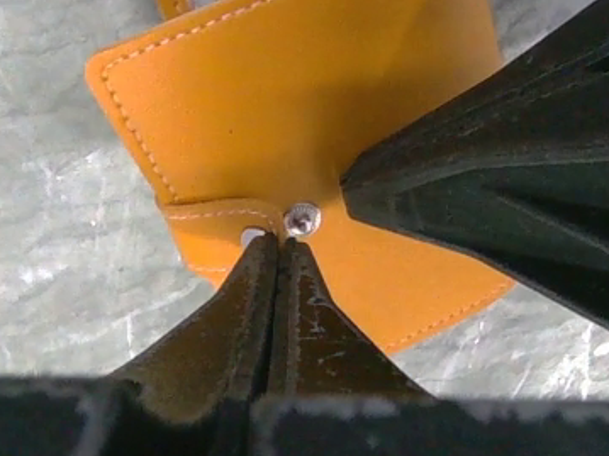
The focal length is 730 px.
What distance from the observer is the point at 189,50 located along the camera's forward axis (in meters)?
0.133

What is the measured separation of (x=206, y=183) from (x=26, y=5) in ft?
0.170

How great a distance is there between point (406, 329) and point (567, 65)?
9.4 centimetres

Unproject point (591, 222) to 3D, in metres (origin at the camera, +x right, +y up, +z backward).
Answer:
(0.047, 0.001, -0.120)

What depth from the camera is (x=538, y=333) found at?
0.787 ft

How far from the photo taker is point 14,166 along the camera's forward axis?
0.166 m

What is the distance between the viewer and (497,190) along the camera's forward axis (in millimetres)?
126

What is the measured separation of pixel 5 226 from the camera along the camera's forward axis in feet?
0.572

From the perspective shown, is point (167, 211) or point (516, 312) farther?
point (516, 312)

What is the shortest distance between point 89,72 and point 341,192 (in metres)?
0.055

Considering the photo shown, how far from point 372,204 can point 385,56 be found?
0.030m

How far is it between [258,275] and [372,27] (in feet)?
0.181

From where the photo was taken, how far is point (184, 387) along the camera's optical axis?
0.078m

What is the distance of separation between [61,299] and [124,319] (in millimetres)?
17

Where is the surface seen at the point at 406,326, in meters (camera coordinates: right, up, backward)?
(0.026, -0.025, -0.187)

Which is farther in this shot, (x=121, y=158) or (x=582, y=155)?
(x=121, y=158)

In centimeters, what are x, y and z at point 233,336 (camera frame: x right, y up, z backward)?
(-0.9, -1.3, -9.4)

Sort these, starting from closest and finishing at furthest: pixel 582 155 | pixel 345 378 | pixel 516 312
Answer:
pixel 345 378, pixel 582 155, pixel 516 312

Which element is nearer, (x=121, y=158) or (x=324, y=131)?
(x=324, y=131)

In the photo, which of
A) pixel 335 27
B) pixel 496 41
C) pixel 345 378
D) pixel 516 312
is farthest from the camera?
pixel 516 312

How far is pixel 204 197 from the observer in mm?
151

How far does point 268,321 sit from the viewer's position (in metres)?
0.100

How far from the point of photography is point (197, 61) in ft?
0.442
